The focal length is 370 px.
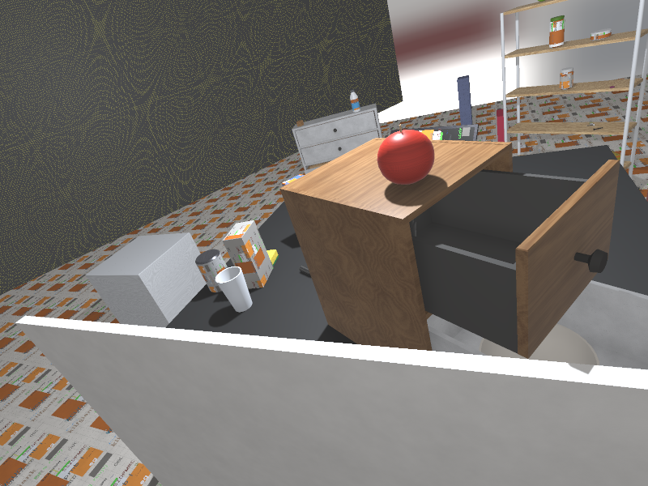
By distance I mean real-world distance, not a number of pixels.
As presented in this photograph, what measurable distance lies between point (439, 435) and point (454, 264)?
0.649ft

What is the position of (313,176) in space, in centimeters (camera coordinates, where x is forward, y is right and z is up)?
(67.5, -2.0, 12.1)

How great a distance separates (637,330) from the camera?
530 mm

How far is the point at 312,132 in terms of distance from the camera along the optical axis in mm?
2857

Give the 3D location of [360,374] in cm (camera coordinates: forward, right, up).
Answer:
(41.2, 4.1, -14.7)

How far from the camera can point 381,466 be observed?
1.675 feet

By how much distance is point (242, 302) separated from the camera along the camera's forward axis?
94.7 centimetres

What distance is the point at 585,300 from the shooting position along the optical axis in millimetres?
571

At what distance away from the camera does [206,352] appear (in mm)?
506

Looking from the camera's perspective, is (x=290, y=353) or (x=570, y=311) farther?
(x=570, y=311)

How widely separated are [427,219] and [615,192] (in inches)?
12.21

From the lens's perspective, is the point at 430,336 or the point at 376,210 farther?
the point at 430,336

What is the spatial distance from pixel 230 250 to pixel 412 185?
1.981ft

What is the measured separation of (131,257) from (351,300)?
6.109ft

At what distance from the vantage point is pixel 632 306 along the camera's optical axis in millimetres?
520

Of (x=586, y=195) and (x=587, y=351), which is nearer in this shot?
(x=586, y=195)

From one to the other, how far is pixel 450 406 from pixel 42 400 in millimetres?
2506

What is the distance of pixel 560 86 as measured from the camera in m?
2.050

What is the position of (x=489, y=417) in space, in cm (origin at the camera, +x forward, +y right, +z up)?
(37.6, 16.9, -17.8)

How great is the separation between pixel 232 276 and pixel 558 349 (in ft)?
2.393

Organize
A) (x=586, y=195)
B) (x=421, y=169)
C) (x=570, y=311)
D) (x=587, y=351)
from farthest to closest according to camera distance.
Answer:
(x=570, y=311), (x=587, y=351), (x=421, y=169), (x=586, y=195)

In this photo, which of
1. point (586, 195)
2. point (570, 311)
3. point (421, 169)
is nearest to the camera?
point (586, 195)

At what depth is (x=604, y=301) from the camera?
547 millimetres
